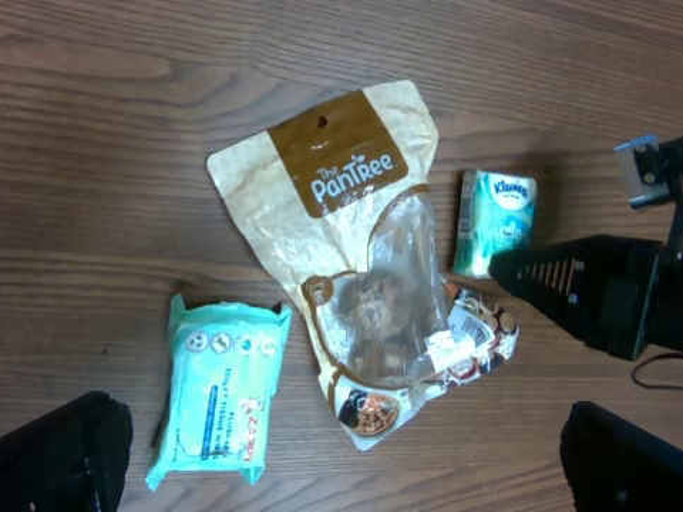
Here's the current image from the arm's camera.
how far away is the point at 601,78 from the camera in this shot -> 36.9 centimeters.
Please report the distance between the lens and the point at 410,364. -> 31.0 centimeters.
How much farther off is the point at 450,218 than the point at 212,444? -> 5.5 centimeters.
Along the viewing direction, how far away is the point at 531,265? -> 30.6 centimeters.
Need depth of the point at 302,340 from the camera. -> 33.0 centimeters.
